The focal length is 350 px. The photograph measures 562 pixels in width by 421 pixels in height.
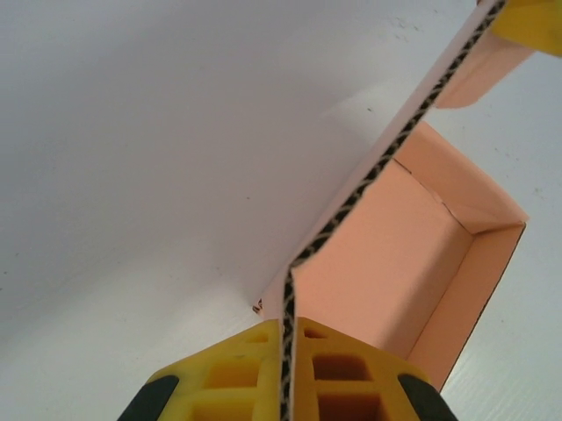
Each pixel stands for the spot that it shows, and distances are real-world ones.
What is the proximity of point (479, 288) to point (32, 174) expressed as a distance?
29.1 cm

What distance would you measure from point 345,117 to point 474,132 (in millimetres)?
120

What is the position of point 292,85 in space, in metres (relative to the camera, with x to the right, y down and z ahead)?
(0.011, -0.094, 0.259)

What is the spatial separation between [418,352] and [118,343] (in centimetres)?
18.3

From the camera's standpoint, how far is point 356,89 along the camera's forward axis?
0.274m

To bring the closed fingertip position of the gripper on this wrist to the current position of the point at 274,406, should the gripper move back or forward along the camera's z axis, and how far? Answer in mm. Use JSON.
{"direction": "back", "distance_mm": 38}

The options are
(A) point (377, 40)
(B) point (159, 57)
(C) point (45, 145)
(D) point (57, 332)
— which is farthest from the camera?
(A) point (377, 40)

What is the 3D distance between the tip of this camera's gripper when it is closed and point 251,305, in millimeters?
120

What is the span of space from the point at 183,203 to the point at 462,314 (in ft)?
0.638

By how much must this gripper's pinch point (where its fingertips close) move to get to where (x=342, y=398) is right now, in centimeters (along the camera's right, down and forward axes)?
(0.9, -0.3, -3.6)

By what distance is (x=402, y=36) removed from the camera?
0.989 ft

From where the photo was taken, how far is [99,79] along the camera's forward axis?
224 mm

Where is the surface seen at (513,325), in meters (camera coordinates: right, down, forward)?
(0.172, 0.085, 0.250)

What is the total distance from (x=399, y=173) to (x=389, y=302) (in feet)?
0.314

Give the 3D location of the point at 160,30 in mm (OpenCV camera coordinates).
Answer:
(-84, -129, 244)

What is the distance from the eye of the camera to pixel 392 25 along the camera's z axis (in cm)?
30.2

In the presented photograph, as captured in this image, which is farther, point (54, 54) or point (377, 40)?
point (377, 40)

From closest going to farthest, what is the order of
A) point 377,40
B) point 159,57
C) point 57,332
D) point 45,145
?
point 57,332, point 45,145, point 159,57, point 377,40

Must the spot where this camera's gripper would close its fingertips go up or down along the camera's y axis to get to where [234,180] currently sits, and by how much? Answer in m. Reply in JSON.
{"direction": "up", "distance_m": 0.055}

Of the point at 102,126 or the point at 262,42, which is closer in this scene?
the point at 102,126

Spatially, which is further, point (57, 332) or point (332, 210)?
point (332, 210)

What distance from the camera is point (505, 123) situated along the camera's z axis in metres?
0.304

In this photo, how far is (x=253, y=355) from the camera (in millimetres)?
70

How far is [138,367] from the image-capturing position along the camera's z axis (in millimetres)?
186

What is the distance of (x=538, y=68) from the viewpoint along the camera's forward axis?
33.4 centimetres

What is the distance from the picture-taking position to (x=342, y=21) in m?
0.289

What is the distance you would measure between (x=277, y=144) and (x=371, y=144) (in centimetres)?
7.5
